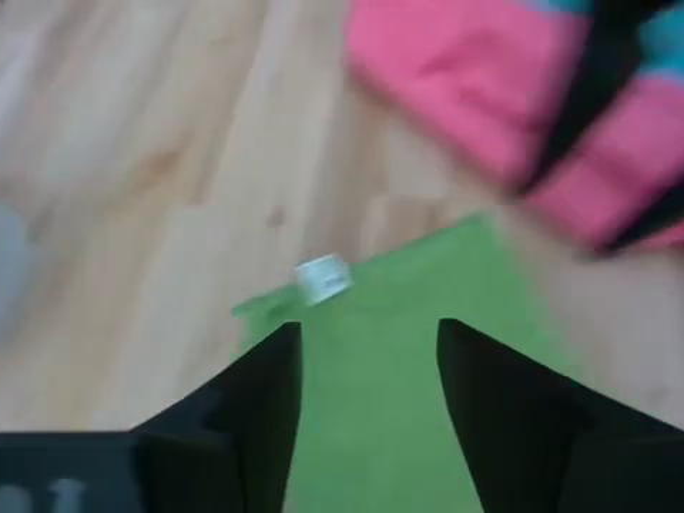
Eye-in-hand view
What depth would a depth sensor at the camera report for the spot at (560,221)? 28.2cm
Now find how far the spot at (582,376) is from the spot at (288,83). 26.8cm
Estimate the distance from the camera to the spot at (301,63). 34.4cm
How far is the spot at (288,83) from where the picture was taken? 33.7cm
